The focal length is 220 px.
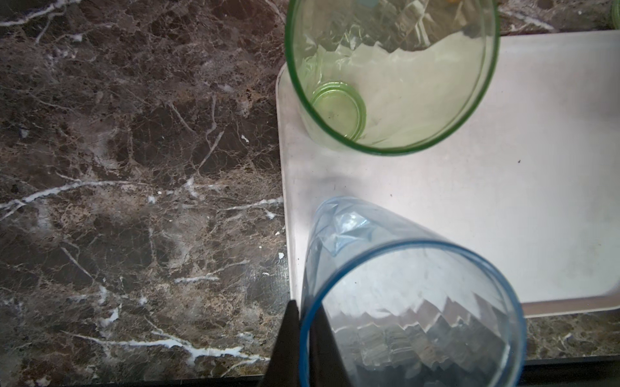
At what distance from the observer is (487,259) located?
239 mm

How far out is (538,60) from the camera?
22.2cm

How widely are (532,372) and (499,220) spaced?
0.582 feet

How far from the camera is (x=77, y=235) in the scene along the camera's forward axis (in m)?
0.231

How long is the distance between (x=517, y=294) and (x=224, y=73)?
388mm

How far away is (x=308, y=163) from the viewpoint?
0.226 meters

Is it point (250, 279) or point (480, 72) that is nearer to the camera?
point (480, 72)

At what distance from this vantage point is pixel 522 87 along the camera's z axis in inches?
8.83

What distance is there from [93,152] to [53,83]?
7.3cm

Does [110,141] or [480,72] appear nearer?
[480,72]

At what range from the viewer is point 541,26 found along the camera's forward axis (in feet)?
0.734

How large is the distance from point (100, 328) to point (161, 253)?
107mm

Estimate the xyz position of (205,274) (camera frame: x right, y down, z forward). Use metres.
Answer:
(-0.107, 0.089, 0.238)

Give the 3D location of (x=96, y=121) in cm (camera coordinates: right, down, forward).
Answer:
(-21.2, -6.2, 22.2)

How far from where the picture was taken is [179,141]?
22.5 centimetres

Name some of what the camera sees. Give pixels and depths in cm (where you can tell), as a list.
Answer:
- tray (520,187): 23.3 cm
- pale blue tumbler (402,268)
- tall yellow-green tumbler (389,76)

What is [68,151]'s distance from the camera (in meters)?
0.224
